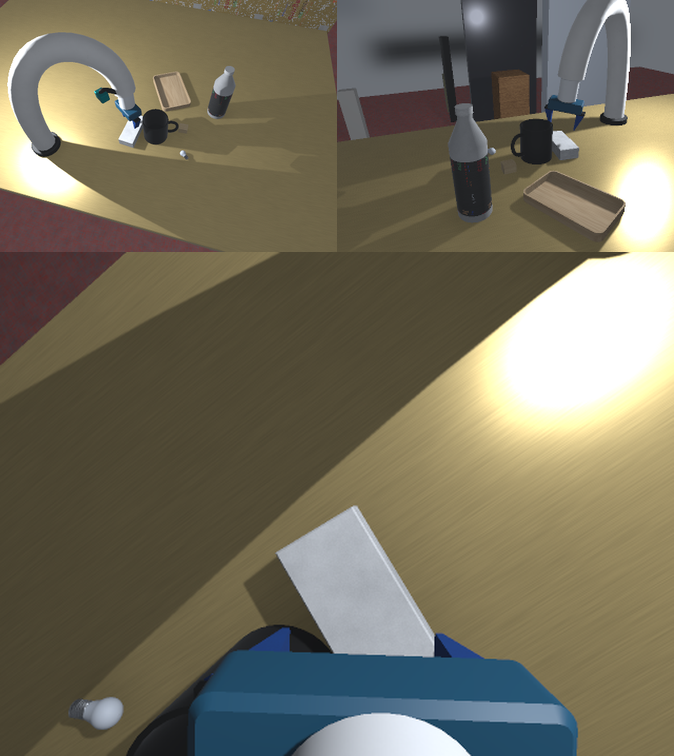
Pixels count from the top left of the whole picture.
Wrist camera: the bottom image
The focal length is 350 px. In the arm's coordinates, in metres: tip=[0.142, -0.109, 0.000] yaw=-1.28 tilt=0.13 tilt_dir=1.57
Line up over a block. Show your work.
Block: at (356, 591)
Going straight down, the gripper lands at: (366, 619)
Offset right in the picture ≈ -0.007 m
Offset up in the picture ≈ 0.016 m
Picture right, in the arm's axes = (cos(yaw), sin(yaw)) = (cos(-1.28), sin(-1.28)) = (0.287, -0.958)
Picture up, in the arm's axes = (-sin(yaw), cos(yaw)) = (0.958, 0.287)
Move = offset right × picture right + offset up × picture up = -0.007 × (0.287, -0.958) + 0.016 × (0.958, 0.287) = (0.013, 0.011) m
Goal = tip + move = (0.142, -0.109) + (0.013, 0.011) = (0.155, -0.098) m
Length of the move = √(0.013² + 0.011²) = 0.017 m
Lined up before the move (within 0.02 m)? 0.017 < 0.02, so yes
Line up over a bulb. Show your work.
Bulb: at (98, 711)
Going straight down, the gripper lands at: (366, 619)
Offset right in the picture ≈ -0.177 m
Offset up in the picture ≈ -0.080 m
Picture right, in the arm's axes = (cos(yaw), sin(yaw)) = (cos(-1.28), sin(-1.28)) = (0.287, -0.958)
Picture up, in the arm's axes = (-sin(yaw), cos(yaw)) = (0.958, 0.287)
Move = offset right × picture right + offset up × picture up = -0.177 × (0.287, -0.958) + (-0.080) × (0.958, 0.287) = (-0.127, 0.147) m
Goal = tip + move = (0.142, -0.109) + (-0.127, 0.147) = (0.015, 0.038) m
Length of the move = √((-0.127)² + 0.147²) = 0.194 m
Lined up before the move (within 0.02 m)? 0.194 ≥ 0.02, so no
